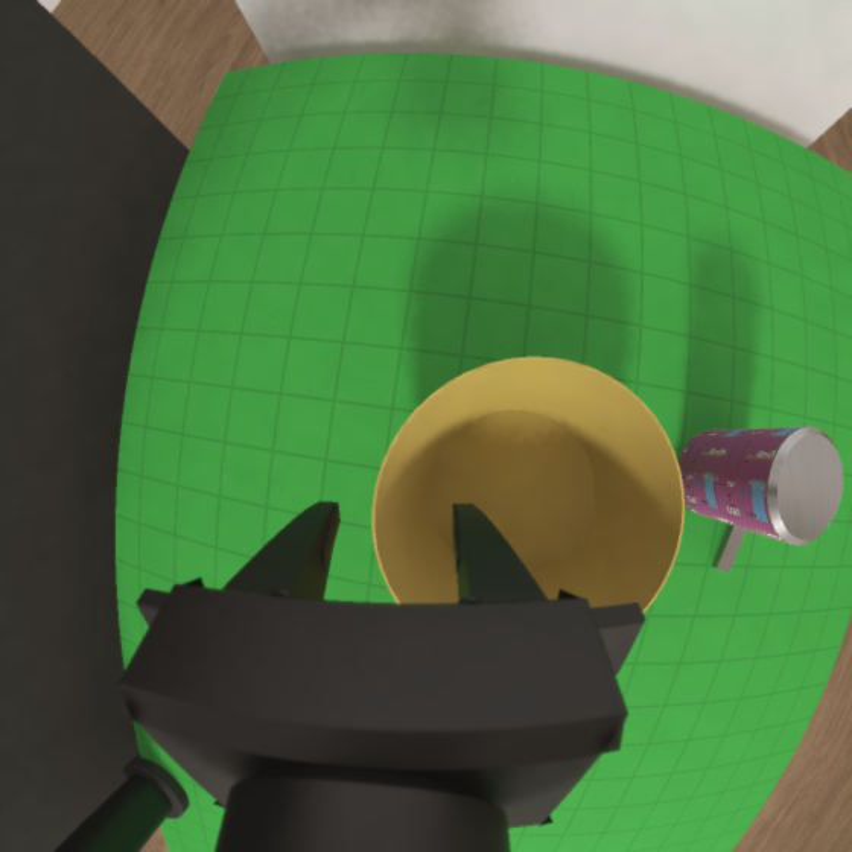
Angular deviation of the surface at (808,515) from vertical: 90°
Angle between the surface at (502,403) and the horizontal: 75°
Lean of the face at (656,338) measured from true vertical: 90°
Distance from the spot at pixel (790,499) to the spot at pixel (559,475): 158 millimeters
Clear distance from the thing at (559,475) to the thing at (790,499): 49 millimeters
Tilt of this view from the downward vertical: 5°
